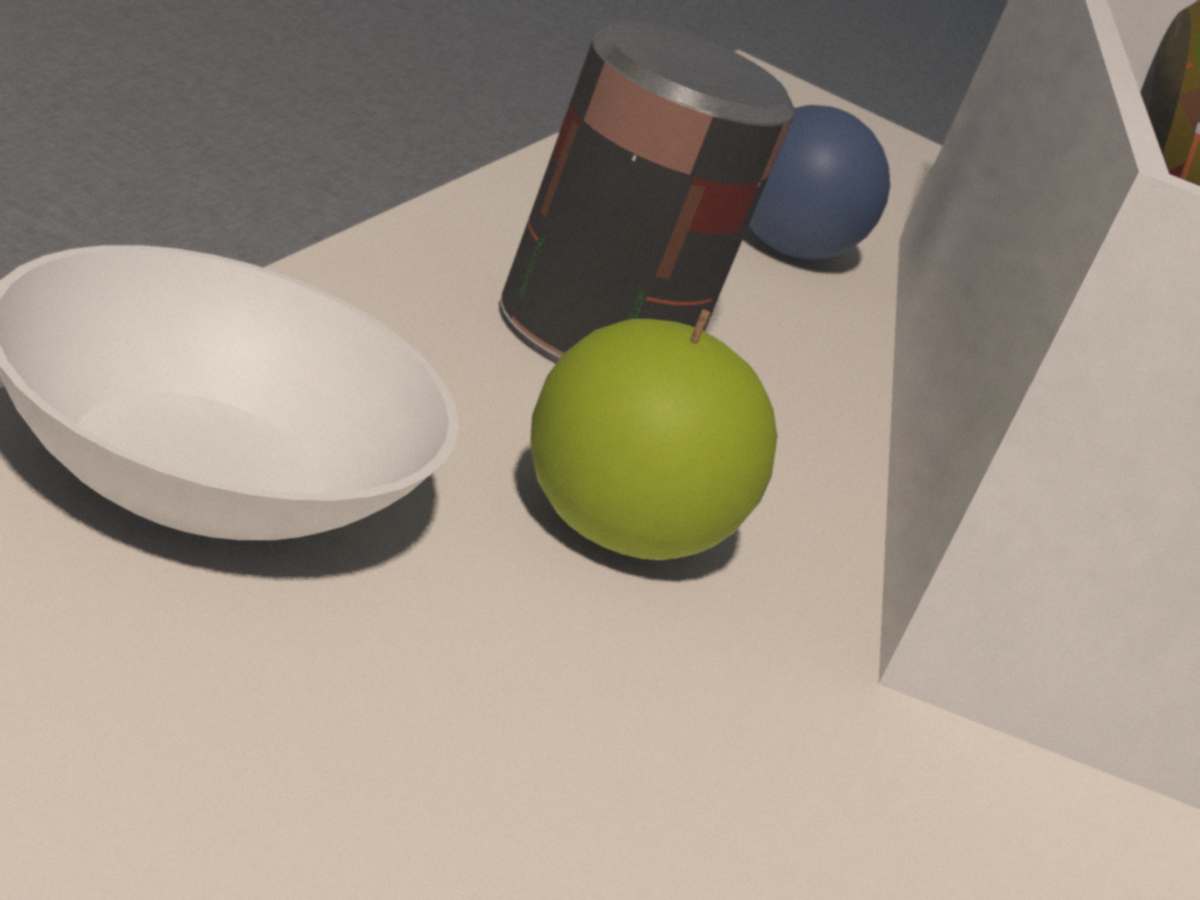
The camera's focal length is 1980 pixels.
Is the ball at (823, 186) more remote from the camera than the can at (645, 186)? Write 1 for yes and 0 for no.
1
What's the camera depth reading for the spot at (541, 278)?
69.0 centimetres
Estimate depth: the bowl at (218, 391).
58.8 centimetres
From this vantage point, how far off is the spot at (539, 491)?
61.6 centimetres
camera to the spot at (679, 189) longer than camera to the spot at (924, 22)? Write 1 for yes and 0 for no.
0
